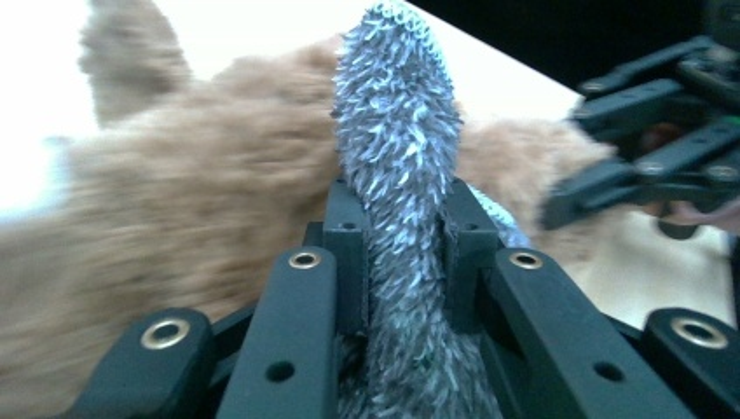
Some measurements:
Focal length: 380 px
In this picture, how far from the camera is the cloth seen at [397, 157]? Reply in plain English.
The camera sees the cloth seen at [397, 157] at a depth of 9.3 centimetres.
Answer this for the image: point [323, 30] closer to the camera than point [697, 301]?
no
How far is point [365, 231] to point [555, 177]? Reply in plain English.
The distance from point [365, 231] to point [555, 177] is 12.8 centimetres.
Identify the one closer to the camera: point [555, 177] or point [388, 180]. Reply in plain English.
Looking at point [555, 177] and point [388, 180], the camera sits closer to point [388, 180].
